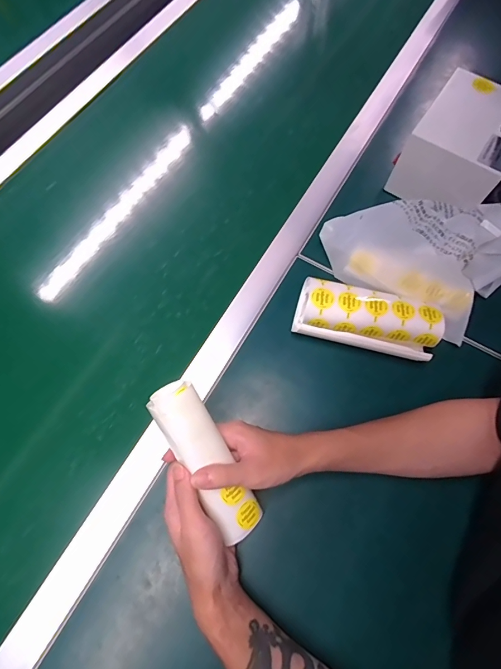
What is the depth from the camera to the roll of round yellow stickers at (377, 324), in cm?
46.5
